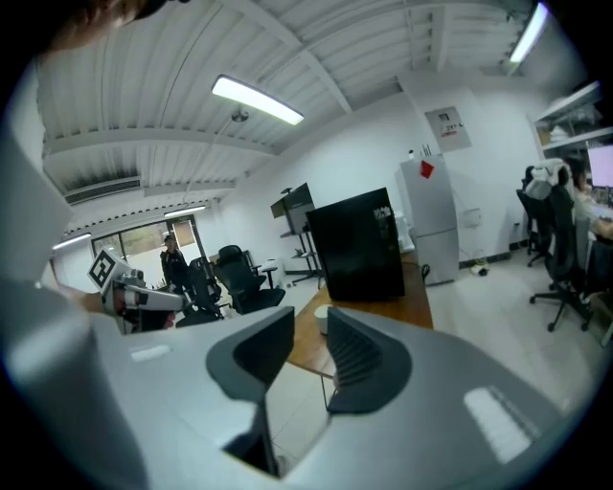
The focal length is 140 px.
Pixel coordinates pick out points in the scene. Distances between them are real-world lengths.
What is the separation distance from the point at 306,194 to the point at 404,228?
1332 mm

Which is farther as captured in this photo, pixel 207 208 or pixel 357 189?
pixel 207 208

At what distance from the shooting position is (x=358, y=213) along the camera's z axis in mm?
545

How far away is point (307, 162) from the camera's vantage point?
243.0cm

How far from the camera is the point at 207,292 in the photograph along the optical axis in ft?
4.910

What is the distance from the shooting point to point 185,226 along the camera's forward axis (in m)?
4.014

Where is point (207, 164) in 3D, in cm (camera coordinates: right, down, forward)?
(-207.7, -157.2, 240.3)

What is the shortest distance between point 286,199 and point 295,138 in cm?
127.3

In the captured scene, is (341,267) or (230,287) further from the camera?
(230,287)

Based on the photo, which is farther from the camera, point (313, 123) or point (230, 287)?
point (313, 123)

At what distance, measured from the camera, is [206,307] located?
1.474 meters

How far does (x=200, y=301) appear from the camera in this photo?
148.1cm

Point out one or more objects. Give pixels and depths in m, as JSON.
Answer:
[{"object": "fridge", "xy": [433, 224], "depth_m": 1.260}]

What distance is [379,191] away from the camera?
19.08 inches

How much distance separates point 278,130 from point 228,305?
3.500 m

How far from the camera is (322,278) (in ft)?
8.894

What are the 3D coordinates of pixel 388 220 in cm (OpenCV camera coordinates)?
(29.9, -7.4, 49.4)

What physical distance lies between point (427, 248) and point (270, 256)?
10.658ft
